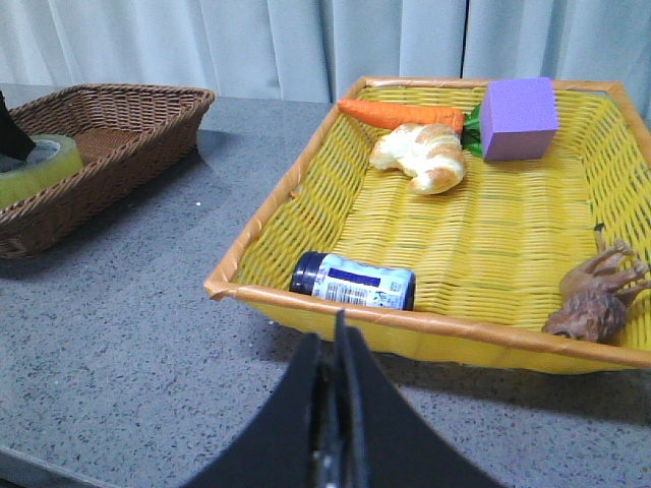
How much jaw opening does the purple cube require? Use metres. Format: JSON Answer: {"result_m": 0.072}
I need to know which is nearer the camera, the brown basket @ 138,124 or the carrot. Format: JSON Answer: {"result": "carrot"}
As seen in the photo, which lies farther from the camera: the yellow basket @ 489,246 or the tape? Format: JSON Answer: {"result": "tape"}
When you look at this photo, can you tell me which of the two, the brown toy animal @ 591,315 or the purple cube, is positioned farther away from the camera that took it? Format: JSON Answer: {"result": "purple cube"}
